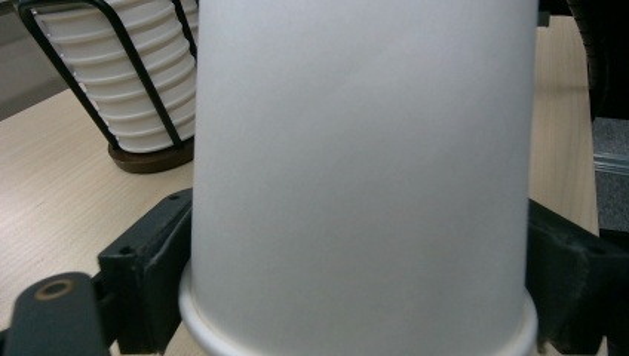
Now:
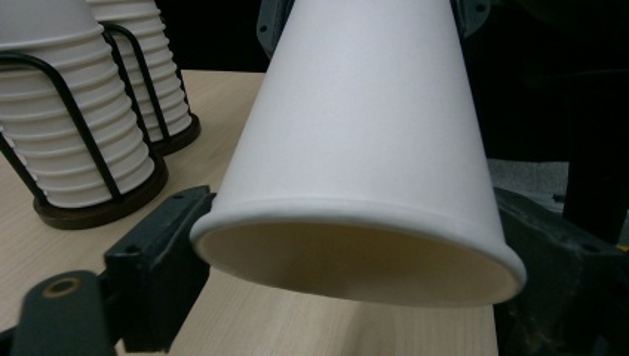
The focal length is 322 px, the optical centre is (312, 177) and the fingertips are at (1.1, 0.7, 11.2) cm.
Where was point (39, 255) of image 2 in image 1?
[111, 197]
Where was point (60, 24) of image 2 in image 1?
out of view
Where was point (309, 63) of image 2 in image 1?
out of view
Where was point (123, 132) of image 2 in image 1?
[182, 76]
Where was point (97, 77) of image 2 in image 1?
[152, 16]
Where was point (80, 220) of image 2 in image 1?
[146, 164]
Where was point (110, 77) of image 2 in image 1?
[166, 17]
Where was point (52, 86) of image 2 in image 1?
[110, 26]
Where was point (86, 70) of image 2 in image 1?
[142, 8]
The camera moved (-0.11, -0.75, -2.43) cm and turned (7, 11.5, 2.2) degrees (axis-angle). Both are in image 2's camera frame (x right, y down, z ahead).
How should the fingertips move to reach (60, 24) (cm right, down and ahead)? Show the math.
In image 1: out of view, so can't triangulate
Depth by eye: about 20.1 cm
Right of the camera: about -15.9 cm
Down from the camera: about -9.6 cm
Offset = (right, down, depth) - fingertips = (-15.9, -9.6, 20.1) - (1.1, 0.7, 11.2) = (-17.0, -10.3, 8.9) cm
Between the fingers? no
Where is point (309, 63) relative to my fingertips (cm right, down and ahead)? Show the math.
In image 1: out of view, so can't triangulate
Depth by eye: about 7.4 cm
Right of the camera = (x - centre x) * depth / focal length = (309 - 312) * 7.4 / 322 = -0.1 cm
Down from the camera = (y - centre y) * depth / focal length = (63 - 177) * 7.4 / 322 = -2.6 cm
Offset = (right, down, depth) - fingertips = (-0.1, -2.6, 7.4) - (1.1, 0.7, 11.2) = (-1.2, -3.3, -3.8) cm
Between the fingers? no
